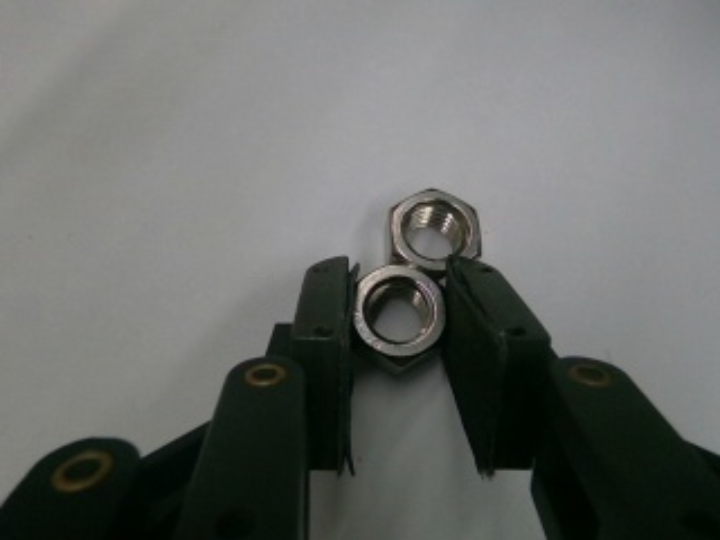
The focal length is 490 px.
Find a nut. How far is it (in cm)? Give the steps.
Position in the image: (394, 282)
Edge pixels: (399, 266), (399, 372)
Apparent size = 372 − 266 = 106 px
Physical size ≈ 1.9 cm
Depth = focal length × physical size ÷ apparent size = 490 × 1.9 ÷ 106 = 8.8 cm
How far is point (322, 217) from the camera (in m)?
0.121
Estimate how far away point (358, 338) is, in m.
0.087
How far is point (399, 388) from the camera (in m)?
0.101
